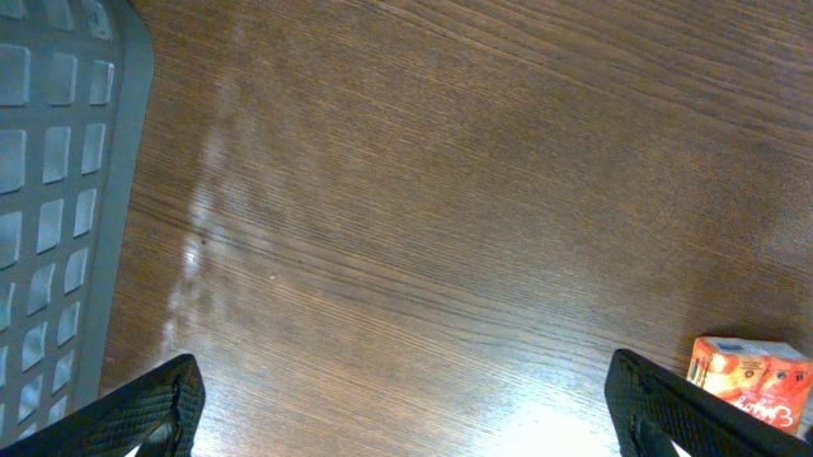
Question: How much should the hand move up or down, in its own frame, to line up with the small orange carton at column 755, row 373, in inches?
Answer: down: 4.0

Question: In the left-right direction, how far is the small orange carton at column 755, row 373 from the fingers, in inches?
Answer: right: 7.7

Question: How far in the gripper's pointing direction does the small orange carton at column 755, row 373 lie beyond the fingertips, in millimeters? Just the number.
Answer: 100

